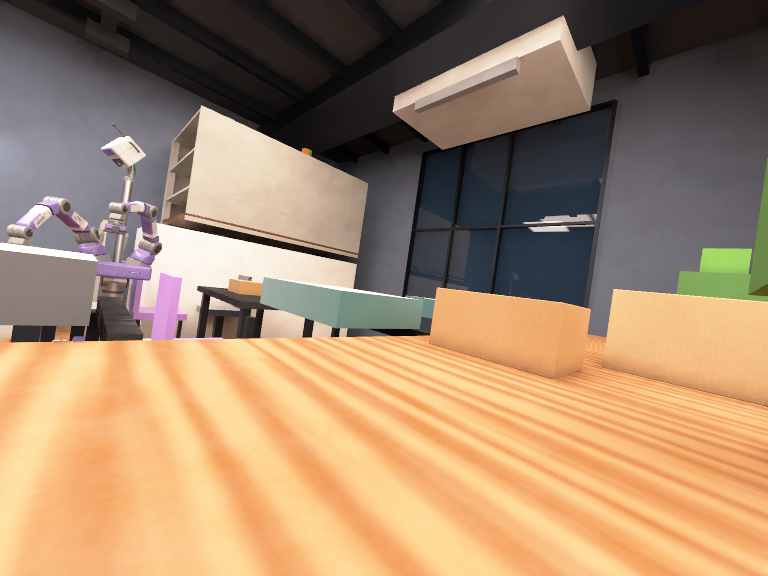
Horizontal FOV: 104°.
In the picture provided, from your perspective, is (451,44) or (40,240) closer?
(451,44)

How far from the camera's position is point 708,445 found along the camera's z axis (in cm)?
33.1

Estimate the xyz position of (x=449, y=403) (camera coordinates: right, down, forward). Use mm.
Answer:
(75, 132, 345)

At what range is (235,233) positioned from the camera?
439.1 cm

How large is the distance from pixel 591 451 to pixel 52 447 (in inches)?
15.66

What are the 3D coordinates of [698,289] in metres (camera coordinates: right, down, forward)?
(1.540, 0.007, 1.479)

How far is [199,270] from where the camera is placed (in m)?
3.415

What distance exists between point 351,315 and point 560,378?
458mm

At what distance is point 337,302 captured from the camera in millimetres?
720

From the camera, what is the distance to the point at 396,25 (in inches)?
113.32

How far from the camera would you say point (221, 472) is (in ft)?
0.577

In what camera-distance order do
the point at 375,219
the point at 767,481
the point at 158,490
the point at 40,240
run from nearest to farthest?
the point at 158,490
the point at 767,481
the point at 40,240
the point at 375,219

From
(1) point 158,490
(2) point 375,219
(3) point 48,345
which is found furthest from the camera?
(2) point 375,219

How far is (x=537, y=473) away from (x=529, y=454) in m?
0.028

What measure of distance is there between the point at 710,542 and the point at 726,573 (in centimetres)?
2.6

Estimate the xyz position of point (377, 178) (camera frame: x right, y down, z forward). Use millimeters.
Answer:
(-120, -2025, 5586)

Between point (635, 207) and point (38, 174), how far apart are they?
6.617 metres

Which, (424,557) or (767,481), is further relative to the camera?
(767,481)

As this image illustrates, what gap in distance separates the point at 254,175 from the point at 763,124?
478.8 cm

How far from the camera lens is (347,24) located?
2.988 m

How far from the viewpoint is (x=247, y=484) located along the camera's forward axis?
169 millimetres

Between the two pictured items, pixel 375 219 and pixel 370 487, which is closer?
pixel 370 487

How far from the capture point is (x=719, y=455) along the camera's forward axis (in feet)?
1.008
